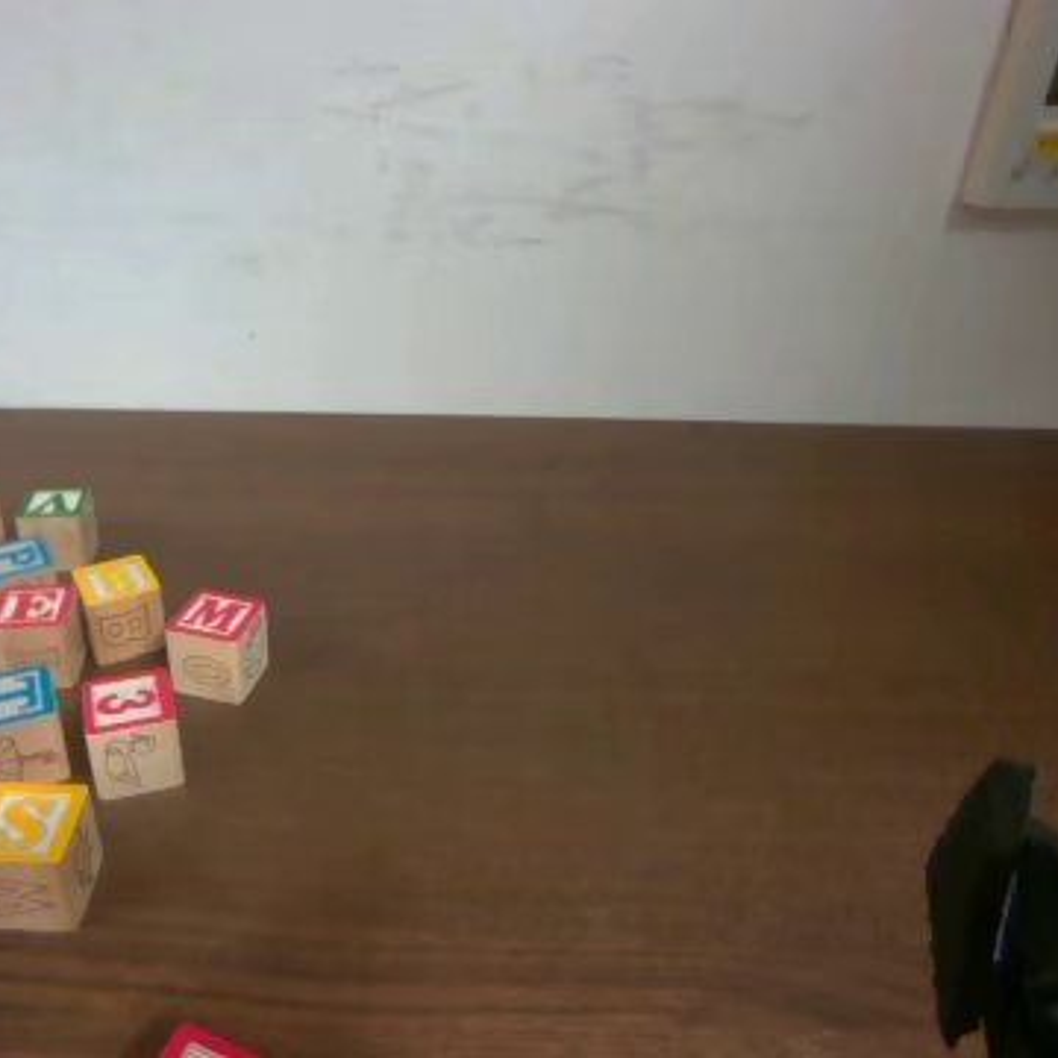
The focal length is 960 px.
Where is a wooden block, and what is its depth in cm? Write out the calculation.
Pixel: (30, 856)
Opposite edges: (29, 783), (29, 930)
Apparent size = 930 - 783 = 147 px
True size ≈ 4.3 cm
Depth = focal length * true size / apparent size = 960 * 4.3 / 147 = 28.1 cm
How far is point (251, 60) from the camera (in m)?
0.53
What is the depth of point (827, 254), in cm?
58.6
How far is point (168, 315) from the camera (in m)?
0.61
